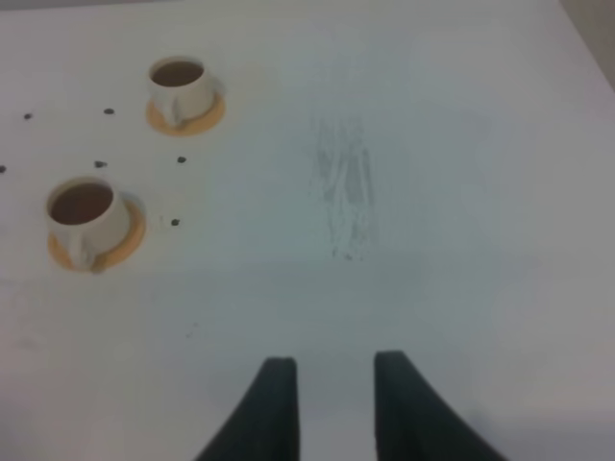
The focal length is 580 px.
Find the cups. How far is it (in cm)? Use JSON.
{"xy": [86, 212], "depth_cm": 38.6}
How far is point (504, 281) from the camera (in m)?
0.362
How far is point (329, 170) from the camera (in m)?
0.435
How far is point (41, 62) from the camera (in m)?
0.551
